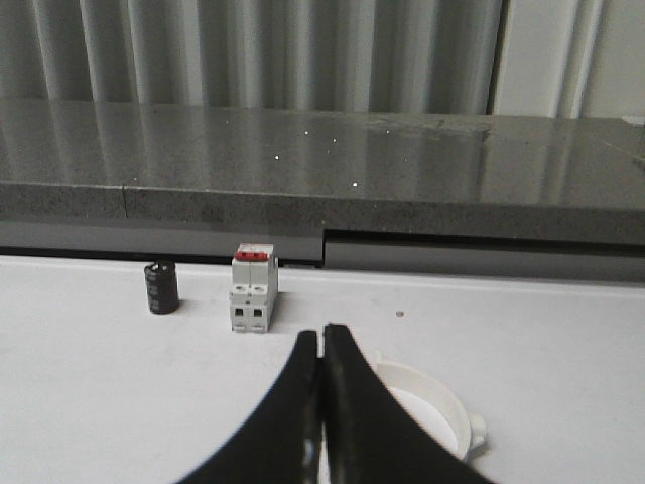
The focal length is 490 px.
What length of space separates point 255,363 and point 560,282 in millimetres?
377

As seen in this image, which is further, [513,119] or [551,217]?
[513,119]

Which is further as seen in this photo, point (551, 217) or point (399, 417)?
point (551, 217)

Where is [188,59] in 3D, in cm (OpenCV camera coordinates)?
(-27.7, -36.1, 106.0)

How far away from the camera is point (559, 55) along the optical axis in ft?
3.334

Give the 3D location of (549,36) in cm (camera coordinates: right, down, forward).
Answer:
(46.2, -38.8, 100.4)

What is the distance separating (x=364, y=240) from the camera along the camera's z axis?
60.0cm

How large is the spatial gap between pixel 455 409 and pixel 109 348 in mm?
305

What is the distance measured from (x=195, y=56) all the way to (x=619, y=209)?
0.848 meters

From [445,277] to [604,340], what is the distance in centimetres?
17.3

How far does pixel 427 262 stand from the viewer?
600 mm

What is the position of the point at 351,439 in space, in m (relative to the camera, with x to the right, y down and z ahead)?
(0.005, 0.030, 0.072)

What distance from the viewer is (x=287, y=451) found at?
6.8 centimetres

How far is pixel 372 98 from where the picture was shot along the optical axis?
1059mm

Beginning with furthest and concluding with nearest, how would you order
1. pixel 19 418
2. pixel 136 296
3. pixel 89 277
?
pixel 89 277 → pixel 136 296 → pixel 19 418

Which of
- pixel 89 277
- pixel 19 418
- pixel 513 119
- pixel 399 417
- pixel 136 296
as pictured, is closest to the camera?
pixel 399 417

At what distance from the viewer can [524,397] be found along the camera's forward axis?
1.332 ft

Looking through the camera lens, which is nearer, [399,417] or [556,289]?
[399,417]

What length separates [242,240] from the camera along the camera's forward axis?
59.6 centimetres

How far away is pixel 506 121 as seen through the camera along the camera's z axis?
100.4 cm

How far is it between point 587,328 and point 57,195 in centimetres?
58.9

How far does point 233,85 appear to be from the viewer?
110.0 centimetres

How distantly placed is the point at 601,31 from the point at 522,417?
910 millimetres
